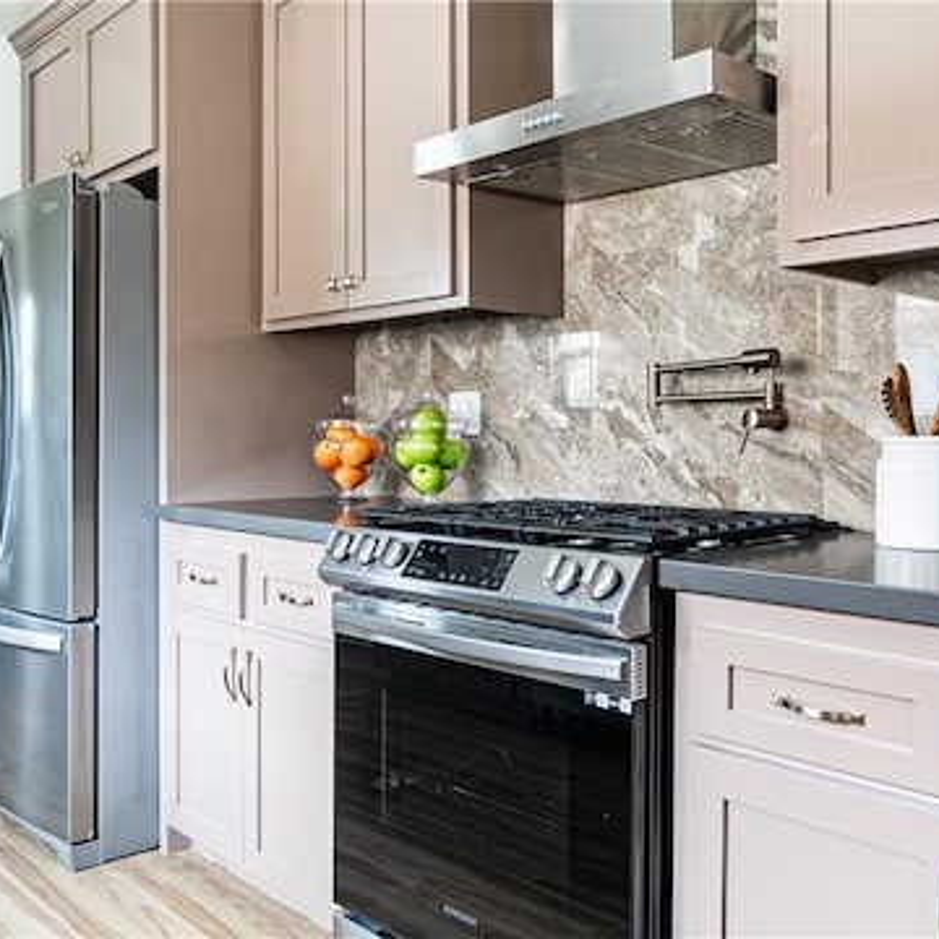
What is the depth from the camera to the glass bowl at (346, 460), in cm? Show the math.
Opposite edges: (320, 432), (370, 473)
Real size parallel to the image plane ≈ 16.6 cm
Apparent size = √((370 − 320)² + (473 − 432)²) = 65 px
Focal length ≈ 1100 px
Depth = focal length × real size ÷ apparent size = 1100 × 16.6 ÷ 65 = 280.9 cm
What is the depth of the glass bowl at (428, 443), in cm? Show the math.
Opposite edges: (402, 417), (448, 486)
Real size parallel to the image plane ≈ 20.5 cm
Apparent size = √((448 − 402)² + (486 − 417)²) = 83 px
Depth = focal length × real size ÷ apparent size = 1100 × 20.5 ÷ 83 = 271.7 cm
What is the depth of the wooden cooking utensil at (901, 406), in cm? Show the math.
Opposite edges: (897, 369), (909, 436)
Real size parallel to the image plane ≈ 11.1 cm
Apparent size = √((909 − 897)² + (436 − 369)²) = 68 px
Depth = focal length × real size ÷ apparent size = 1100 × 11.1 ÷ 68 = 179.6 cm
